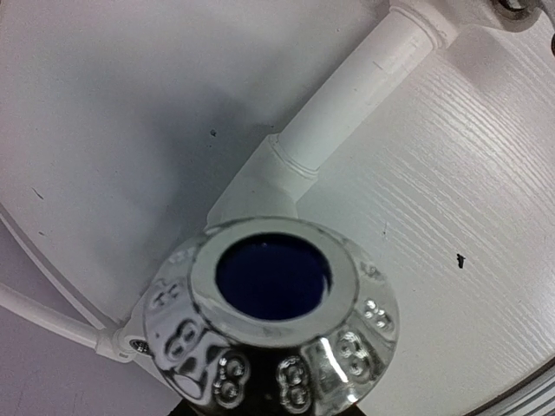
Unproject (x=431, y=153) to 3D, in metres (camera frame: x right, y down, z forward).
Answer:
(0.085, -0.026, 0.139)

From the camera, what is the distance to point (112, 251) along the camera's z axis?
25.5 centimetres

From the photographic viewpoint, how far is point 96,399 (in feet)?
0.950

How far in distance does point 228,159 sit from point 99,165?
0.412ft

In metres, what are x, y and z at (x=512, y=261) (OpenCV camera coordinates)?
(0.153, 0.037, 0.141)

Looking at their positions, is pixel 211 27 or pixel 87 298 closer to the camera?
pixel 211 27

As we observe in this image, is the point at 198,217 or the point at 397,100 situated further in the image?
the point at 198,217

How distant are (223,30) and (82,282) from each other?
324 mm

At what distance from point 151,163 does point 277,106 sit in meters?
0.102

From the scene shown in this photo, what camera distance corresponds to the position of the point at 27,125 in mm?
243

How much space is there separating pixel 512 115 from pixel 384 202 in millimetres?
89

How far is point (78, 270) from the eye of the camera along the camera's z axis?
0.298m

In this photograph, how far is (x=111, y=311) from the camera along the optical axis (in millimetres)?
304

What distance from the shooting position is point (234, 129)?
0.560ft

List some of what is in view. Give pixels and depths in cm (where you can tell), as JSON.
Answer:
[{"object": "round shiny tap", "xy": [273, 320]}, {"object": "white joint", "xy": [260, 177], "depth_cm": 14.9}]

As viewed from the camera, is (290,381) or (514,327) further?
(514,327)

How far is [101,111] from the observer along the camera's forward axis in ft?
0.651

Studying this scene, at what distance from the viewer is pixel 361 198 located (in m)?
0.161
